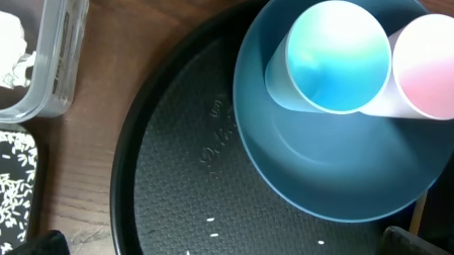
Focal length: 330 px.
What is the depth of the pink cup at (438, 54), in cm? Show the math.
True size ≈ 7.7 cm
Edge pixels: (414, 118), (453, 18)
Size in pixels = √((453 − 414)² + (118 − 18)²) = 107 px
Distance = focal length × true size / size in pixels = 330 × 7.7 / 107 = 23.7 cm
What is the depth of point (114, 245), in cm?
25.4
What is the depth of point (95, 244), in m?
0.269
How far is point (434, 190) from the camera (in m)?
0.326
